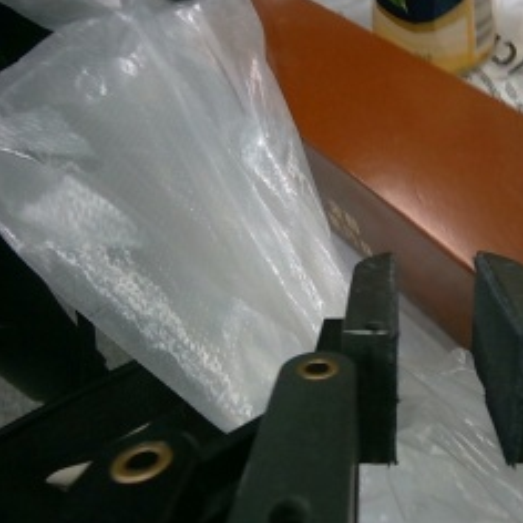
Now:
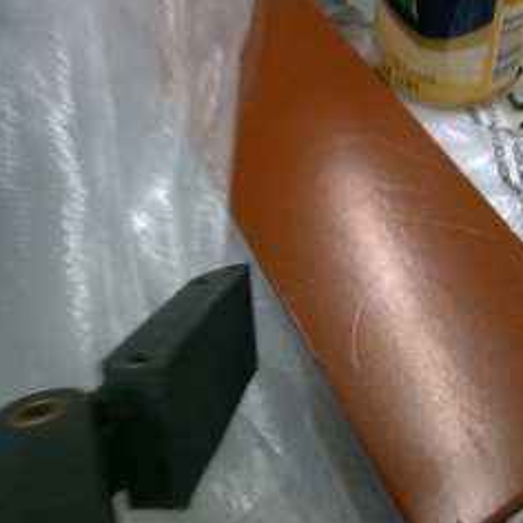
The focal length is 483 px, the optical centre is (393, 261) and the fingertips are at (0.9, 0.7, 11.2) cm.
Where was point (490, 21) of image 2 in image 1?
out of view
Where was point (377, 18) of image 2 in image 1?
[375, 22]
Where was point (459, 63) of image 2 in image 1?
[447, 37]
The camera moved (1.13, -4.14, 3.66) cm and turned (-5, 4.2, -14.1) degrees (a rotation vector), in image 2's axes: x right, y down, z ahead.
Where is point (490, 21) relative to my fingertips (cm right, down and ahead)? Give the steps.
In image 1: out of view, so can't triangulate
Depth by eye ≈ 15.9 cm
Right of the camera = (x - centre x) * depth / focal length = (490 - 393) * 15.9 / 483 = 3.2 cm
Down from the camera = (y - centre y) * depth / focal length = (21 - 261) * 15.9 / 483 = -7.9 cm
Offset = (right, down, depth) - fingertips = (3.2, -7.9, 15.9) - (0.9, 0.7, 11.2) = (2.3, -8.6, 4.7) cm
Between the fingers? no
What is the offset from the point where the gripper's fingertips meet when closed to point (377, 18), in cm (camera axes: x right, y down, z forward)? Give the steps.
In image 1: (375, 22)
Lens distortion: small
Corrected for the turn = (375, 22) rotated by (5, -4.2, 14.1) degrees = (405, -34)
Shift in y = -34 - 18 = -52 px
Pixels from centre = -34 - 261 = -295 px
Depth = (focal length * move down - pixels from centre * move ahead) / shift = (483 * (-4.14) - (-295) * 3.66) / (-52) = (-1999.62 - (-1079.7)) / (-52) = -919.92 / (-52) = 17.7 cm
Right of the camera = (x - centre x) * depth / focal length = (377 - 393) * 17.7 / 483 = -0.6 cm
Down from the camera = (y - centre y) * depth / focal length = (18 - 261) * 17.7 / 483 = -8.9 cm
Offset = (right, down, depth) - fingertips = (-0.6, -8.9, 17.7) - (0.9, 0.7, 11.2) = (-1.5, -9.6, 6.5) cm
Between the fingers? no
